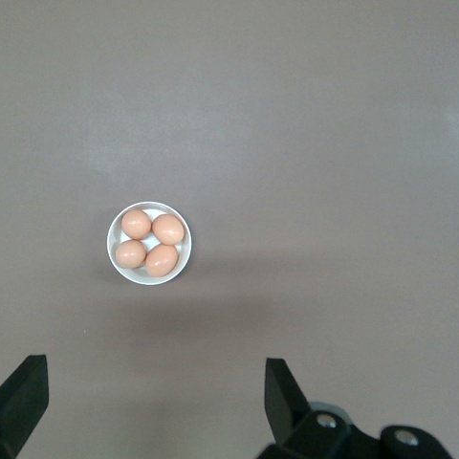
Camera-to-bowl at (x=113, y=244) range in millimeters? 533
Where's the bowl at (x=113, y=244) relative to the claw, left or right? left
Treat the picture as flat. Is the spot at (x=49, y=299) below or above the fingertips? above
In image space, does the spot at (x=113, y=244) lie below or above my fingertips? above
